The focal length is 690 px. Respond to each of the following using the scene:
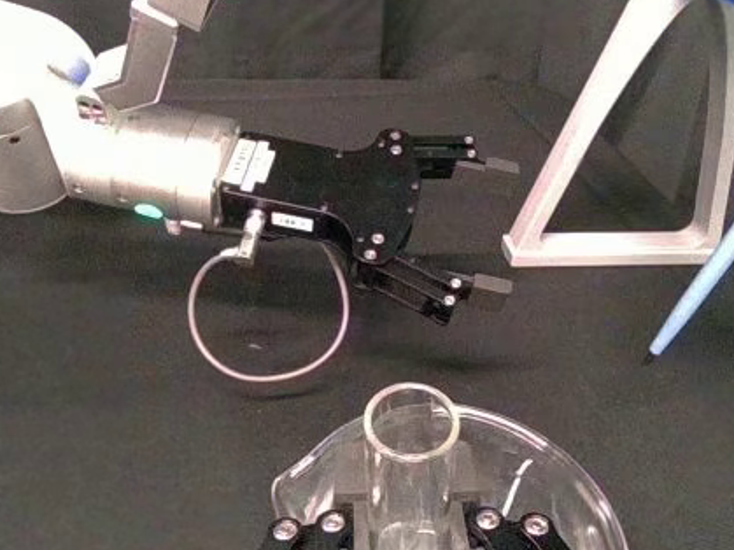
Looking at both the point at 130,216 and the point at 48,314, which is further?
the point at 130,216

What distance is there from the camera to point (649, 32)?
0.403m

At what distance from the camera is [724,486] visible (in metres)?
0.364

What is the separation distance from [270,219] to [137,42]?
108 millimetres

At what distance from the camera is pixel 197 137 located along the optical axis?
333 millimetres

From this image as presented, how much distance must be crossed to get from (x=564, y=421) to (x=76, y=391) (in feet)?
0.883

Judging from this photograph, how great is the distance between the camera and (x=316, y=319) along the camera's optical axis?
0.435 meters

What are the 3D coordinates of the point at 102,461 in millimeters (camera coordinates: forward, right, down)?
(339, -130, 92)

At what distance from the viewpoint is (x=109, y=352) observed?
398 mm

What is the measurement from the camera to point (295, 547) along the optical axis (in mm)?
133

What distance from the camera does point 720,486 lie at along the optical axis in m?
0.363

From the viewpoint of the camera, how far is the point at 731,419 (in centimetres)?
40.0

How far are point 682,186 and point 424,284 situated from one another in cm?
68.6

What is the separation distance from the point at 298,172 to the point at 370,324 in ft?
0.416

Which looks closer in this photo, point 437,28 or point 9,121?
point 9,121

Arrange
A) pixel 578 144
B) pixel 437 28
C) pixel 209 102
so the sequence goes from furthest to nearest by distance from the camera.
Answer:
1. pixel 437 28
2. pixel 209 102
3. pixel 578 144

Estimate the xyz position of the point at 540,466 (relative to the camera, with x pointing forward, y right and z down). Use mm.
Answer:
(186, 46, 51)

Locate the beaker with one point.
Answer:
(564, 498)
